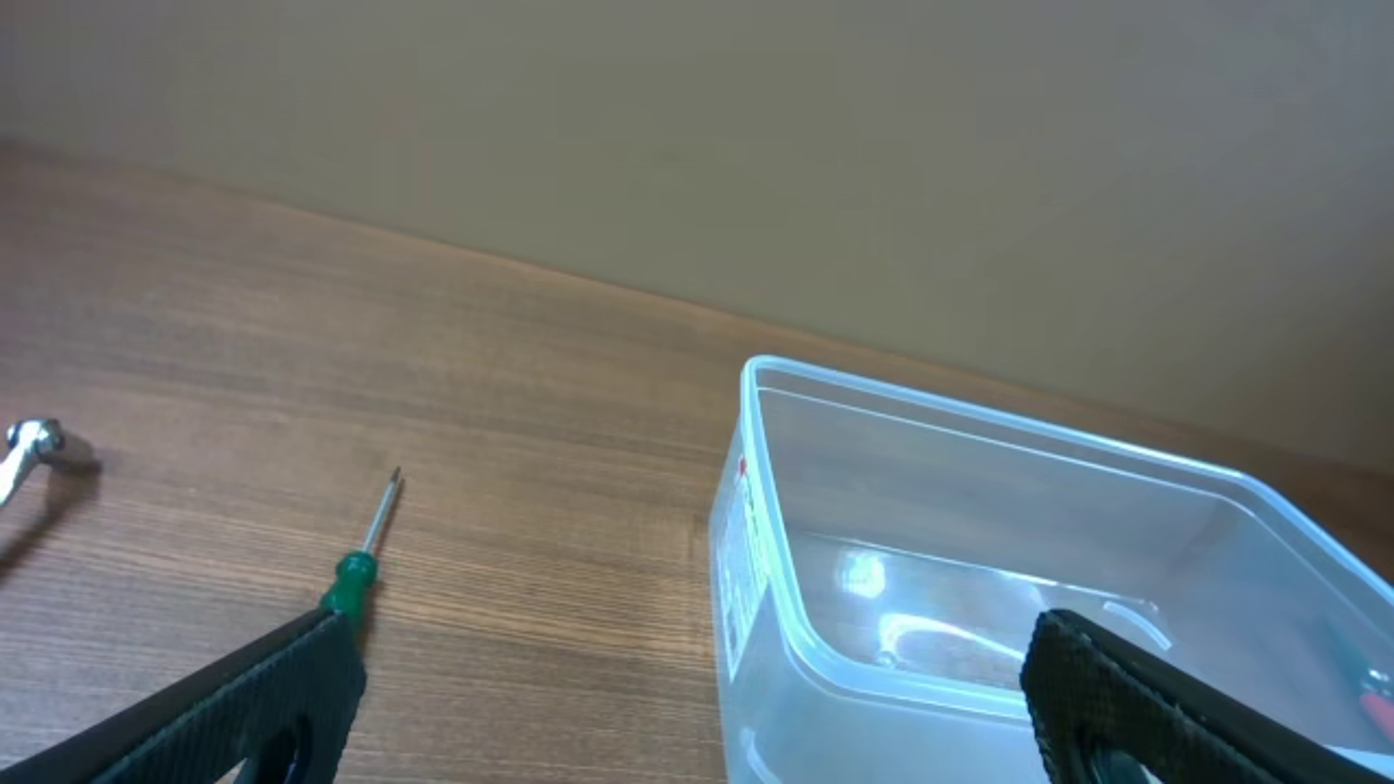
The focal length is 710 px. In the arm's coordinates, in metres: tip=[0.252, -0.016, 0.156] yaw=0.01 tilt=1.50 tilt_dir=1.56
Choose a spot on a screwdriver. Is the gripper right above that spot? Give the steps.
Screwdriver: pixel (356, 573)
Spot straight below the gripper: below the image
Gap right in the image ≈ -0.093 m
Gap up in the image ≈ 0.136 m
Image right, in the arm's axes = (cos(yaw), sin(yaw)) = (cos(0.01), sin(0.01)) = (1.000, 0.010)
Image up, in the arm's axes = (-sin(yaw), cos(yaw)) = (-0.010, 1.000)
Move = gap right · image right + gap up · image up = -0.093 · (1.000, 0.010) + 0.136 · (-0.010, 1.000) = (-0.094, 0.135) m
Target = tip + move = (0.252, -0.016) + (-0.094, 0.135) = (0.158, 0.119) m
Length of the move = √((-0.094)² + 0.135²) = 0.165 m
Lined up (within 0.02 m)? 0.165 ≥ 0.02, so no
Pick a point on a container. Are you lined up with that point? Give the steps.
Container: pixel (926, 515)
Spot straight below the gripper: below the image
Gap right in the image ≈ 0.169 m
Gap up in the image ≈ 0.233 m
Image right, in the arm's axes = (cos(yaw), sin(yaw)) = (cos(0.01), sin(0.01)) = (1.000, 0.010)
Image up, in the arm's axes = (-sin(yaw), cos(yaw)) = (-0.010, 1.000)
Move = gap right · image right + gap up · image up = 0.169 · (1.000, 0.010) + 0.233 · (-0.010, 1.000) = (0.167, 0.235) m
Target = tip + move = (0.252, -0.016) + (0.167, 0.235) = (0.419, 0.219) m
Length of the move = √(0.167² + 0.235²) = 0.288 m
Lined up (within 0.02 m)? 0.288 ≥ 0.02, so no
